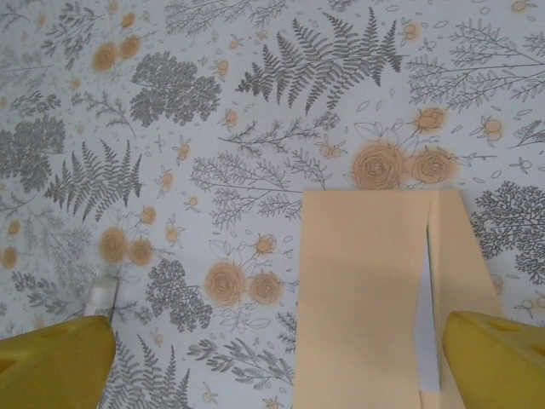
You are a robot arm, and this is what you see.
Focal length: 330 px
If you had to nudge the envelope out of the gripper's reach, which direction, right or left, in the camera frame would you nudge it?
right
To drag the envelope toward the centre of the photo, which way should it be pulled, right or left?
left
